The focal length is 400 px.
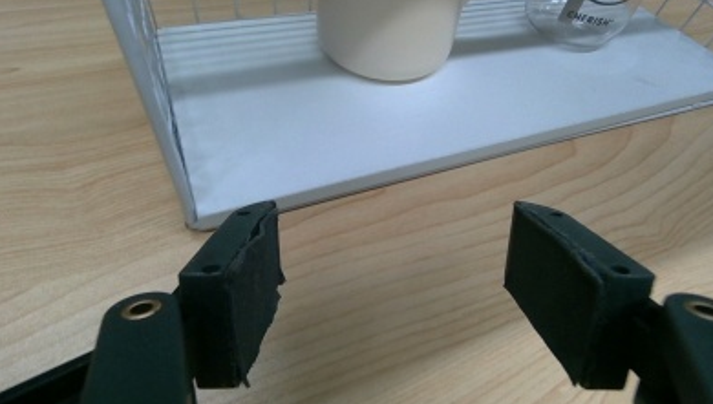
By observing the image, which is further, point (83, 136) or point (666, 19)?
point (666, 19)

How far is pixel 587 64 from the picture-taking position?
27.5 cm

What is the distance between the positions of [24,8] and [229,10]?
0.434 feet

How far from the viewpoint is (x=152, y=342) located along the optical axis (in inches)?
2.25

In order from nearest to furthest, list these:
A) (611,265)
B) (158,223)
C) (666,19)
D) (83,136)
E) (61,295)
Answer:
(611,265) → (61,295) → (158,223) → (83,136) → (666,19)

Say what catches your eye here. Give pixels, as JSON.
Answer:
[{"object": "clear glass", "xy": [591, 15]}]

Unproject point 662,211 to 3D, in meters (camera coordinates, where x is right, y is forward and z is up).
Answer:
(0.170, 0.219, -0.005)

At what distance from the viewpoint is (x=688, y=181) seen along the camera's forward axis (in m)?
0.237

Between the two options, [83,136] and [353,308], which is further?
[83,136]

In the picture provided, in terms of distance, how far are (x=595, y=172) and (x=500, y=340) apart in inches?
5.11

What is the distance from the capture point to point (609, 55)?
28.6 centimetres

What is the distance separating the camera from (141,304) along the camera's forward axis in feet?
0.214

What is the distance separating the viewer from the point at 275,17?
0.267 metres

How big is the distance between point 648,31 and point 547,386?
1.011ft

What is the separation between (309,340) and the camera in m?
0.154

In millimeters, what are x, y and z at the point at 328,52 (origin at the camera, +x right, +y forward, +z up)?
(-17, 235, 88)

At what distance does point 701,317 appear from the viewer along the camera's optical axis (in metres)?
0.062
